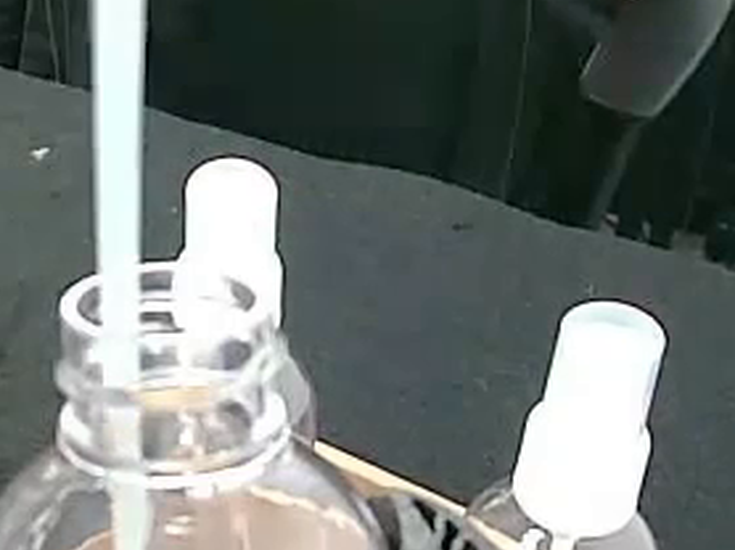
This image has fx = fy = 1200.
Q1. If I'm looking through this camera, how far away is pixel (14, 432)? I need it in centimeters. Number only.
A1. 34.6

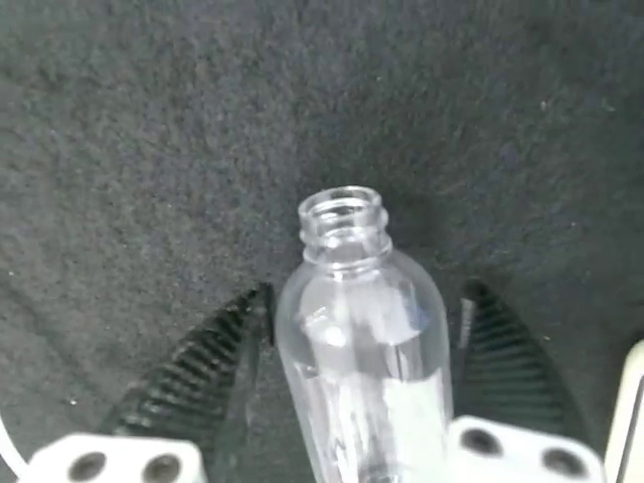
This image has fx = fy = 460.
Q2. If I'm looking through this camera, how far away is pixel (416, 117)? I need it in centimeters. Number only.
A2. 10.4

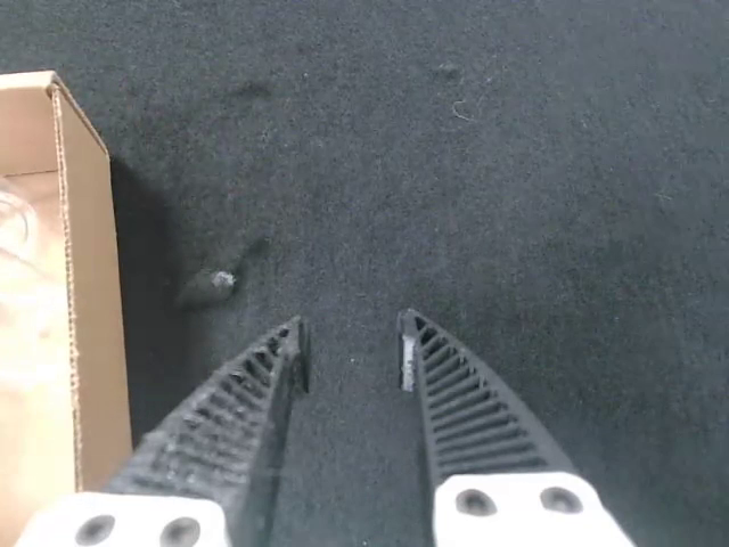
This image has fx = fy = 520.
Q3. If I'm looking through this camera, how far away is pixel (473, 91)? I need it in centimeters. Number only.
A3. 22.8

